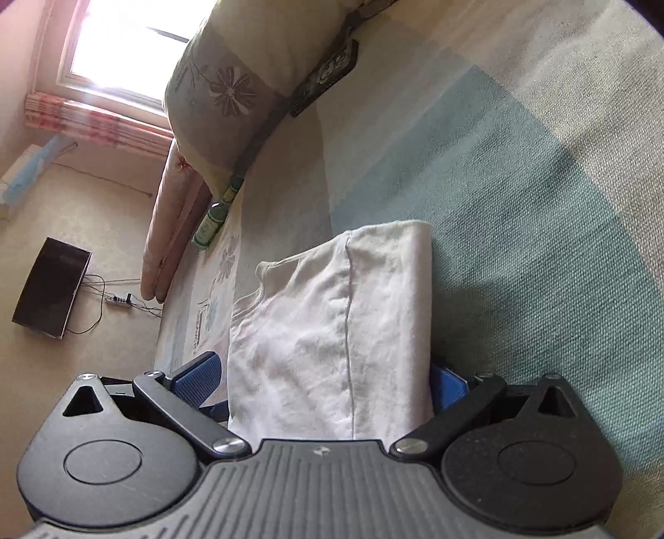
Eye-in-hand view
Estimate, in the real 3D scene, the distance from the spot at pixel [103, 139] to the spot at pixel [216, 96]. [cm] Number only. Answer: 267.0
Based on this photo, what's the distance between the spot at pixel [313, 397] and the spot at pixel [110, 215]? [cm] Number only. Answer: 282.0
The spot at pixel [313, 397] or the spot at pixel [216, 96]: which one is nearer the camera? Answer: spot at pixel [313, 397]
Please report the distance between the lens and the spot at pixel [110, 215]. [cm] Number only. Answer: 220.3
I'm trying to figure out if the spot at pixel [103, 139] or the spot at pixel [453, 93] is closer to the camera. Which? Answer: spot at pixel [453, 93]
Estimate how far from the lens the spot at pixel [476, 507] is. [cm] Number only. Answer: 3.7
